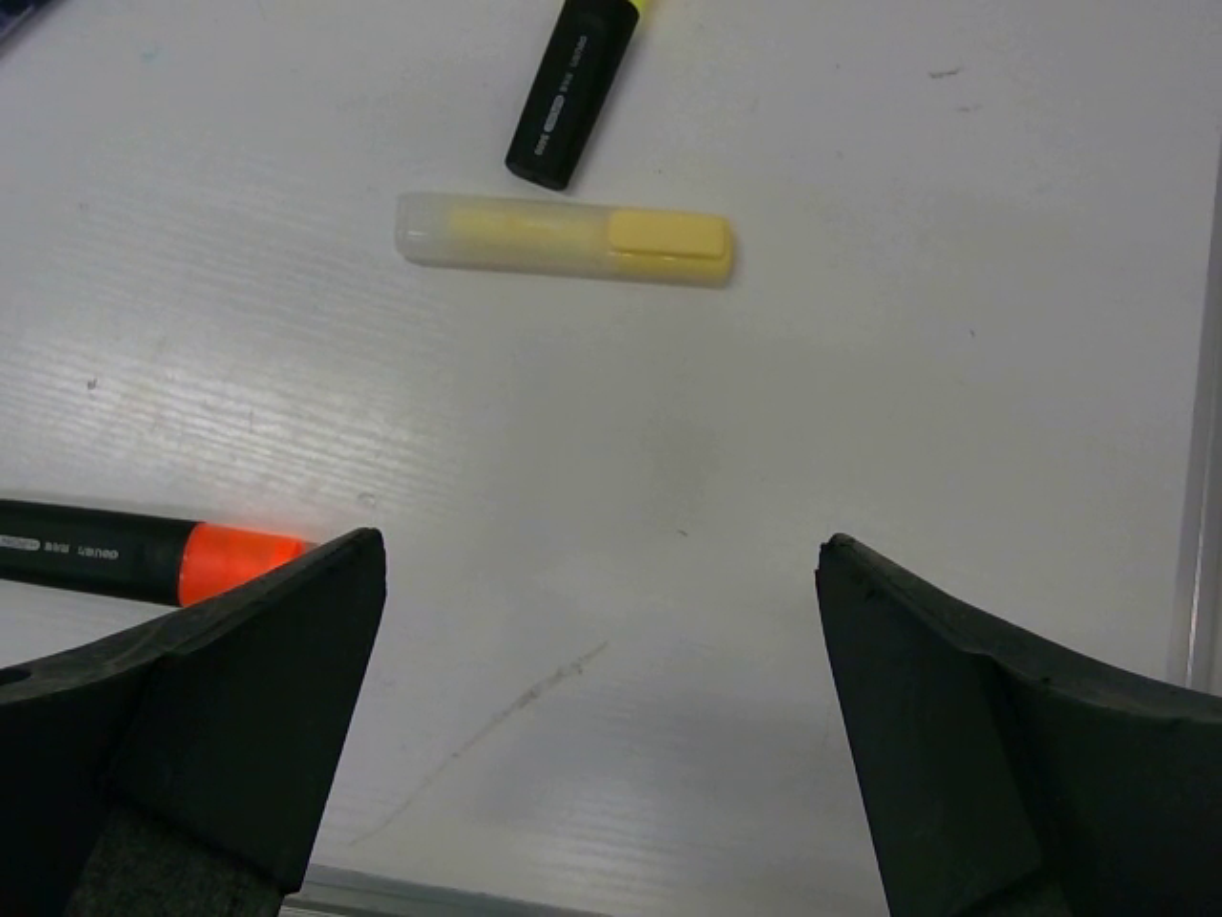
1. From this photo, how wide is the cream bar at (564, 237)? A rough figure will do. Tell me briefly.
Roughly 1 in.
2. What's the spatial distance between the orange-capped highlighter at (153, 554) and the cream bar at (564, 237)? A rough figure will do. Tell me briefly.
Looks like 7 in.
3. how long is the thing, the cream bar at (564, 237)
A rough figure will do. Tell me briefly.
It's 5 in long.
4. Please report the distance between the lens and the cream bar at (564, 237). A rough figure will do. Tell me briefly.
The depth is 10 in.
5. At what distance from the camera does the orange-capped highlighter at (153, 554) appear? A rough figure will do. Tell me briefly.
Approximately 9 in.
